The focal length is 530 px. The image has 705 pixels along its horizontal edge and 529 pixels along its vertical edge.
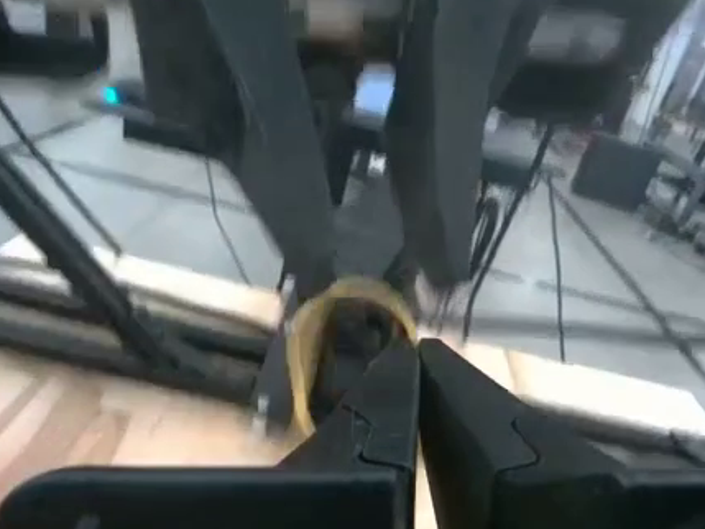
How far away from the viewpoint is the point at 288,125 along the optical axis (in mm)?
96

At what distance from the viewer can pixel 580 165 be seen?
3928 millimetres

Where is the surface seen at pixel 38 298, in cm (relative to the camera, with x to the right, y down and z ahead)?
(-26.7, 2.9, 45.7)

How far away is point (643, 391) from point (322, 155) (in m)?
0.590

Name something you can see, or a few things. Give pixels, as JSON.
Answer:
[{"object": "tan rubber band", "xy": [336, 337]}]

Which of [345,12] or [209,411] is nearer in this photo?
[345,12]

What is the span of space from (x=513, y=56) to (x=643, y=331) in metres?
2.941

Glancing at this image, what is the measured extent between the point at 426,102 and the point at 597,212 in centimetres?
430.6

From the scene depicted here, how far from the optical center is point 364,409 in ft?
0.240

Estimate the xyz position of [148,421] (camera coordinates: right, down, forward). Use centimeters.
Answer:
(-15.0, 11.6, 39.6)

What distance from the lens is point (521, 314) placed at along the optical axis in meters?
2.536

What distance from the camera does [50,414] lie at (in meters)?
0.381

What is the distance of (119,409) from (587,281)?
302.1 cm

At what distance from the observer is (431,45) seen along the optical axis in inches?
4.29

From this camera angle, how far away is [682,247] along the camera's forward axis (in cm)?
377.0

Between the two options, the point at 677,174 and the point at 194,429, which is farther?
the point at 677,174

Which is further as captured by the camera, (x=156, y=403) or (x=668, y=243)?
(x=668, y=243)

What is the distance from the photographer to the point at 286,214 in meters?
0.093
